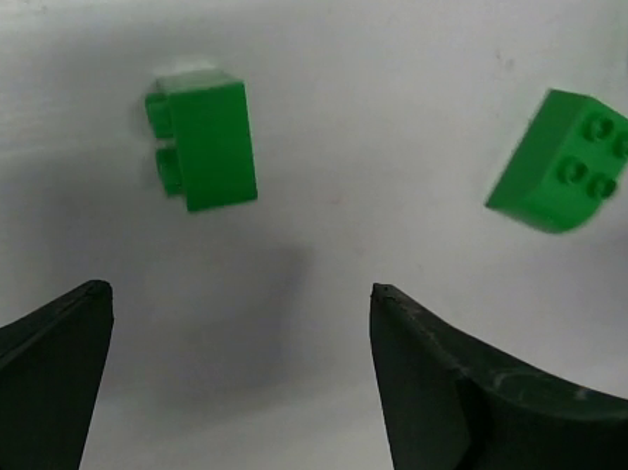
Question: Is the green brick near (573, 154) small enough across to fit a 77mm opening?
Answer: yes

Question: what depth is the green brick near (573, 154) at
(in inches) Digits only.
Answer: 7.5

